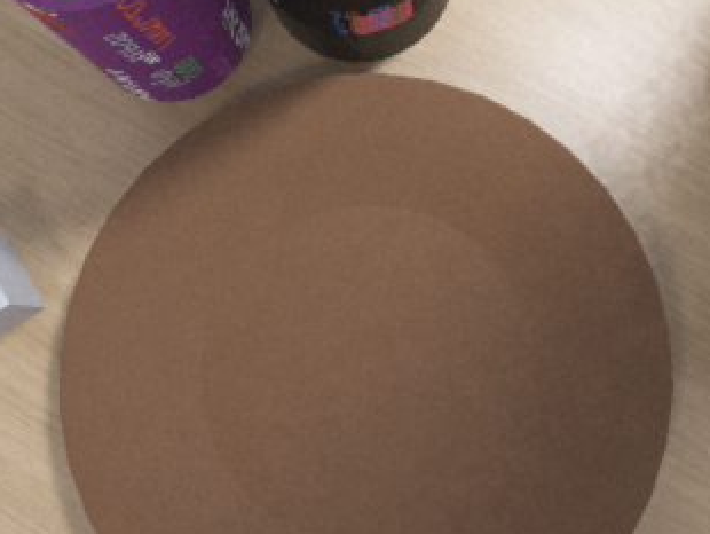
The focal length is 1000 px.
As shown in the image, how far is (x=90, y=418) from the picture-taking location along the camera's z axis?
43.3cm

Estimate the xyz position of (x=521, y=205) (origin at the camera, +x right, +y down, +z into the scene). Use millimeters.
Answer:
(73, -27, 432)

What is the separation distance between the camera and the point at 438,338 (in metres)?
0.44

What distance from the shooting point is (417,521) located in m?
0.43

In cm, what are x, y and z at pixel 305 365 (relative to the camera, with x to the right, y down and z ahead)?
(-2.1, 4.3, 44.3)

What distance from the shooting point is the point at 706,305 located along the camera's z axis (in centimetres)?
43.2

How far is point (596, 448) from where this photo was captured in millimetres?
418

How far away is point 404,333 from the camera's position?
440mm

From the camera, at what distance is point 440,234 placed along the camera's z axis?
1.451ft

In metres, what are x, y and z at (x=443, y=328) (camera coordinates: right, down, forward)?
(0.039, 0.027, 0.439)

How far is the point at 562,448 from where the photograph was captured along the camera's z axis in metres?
0.42

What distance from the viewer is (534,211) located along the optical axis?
1.411 ft
